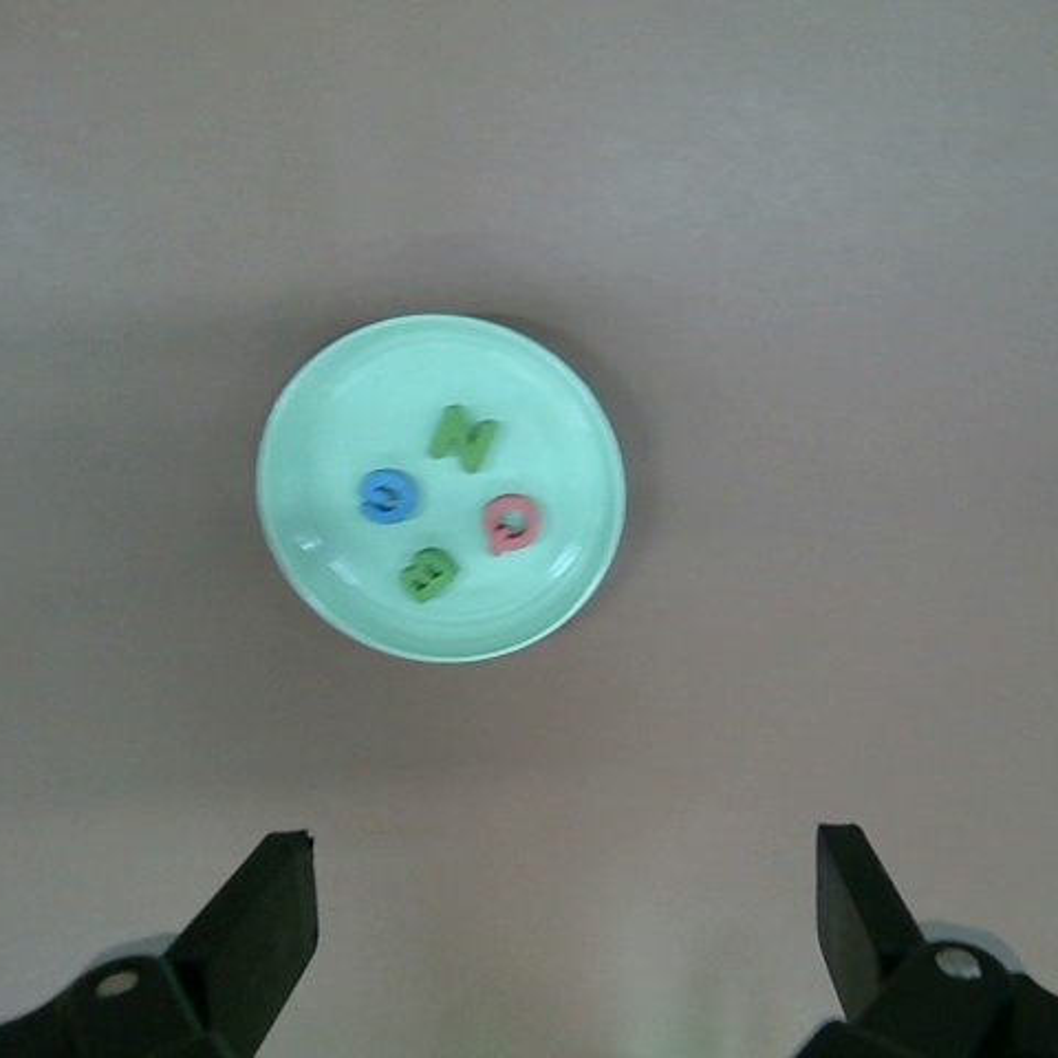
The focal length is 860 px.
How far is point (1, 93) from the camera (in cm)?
42.0
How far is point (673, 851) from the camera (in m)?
0.576
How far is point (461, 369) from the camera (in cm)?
46.7
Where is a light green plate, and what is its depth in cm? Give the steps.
Position in the image: (364, 406)
Endpoints: (258, 488), (624, 488)
Apparent size = 624 - 258 = 366 px
Actual size ≈ 19.8 cm
Depth = focal length · actual size / apparent size = 860 · 19.8 / 366 = 46.5 cm
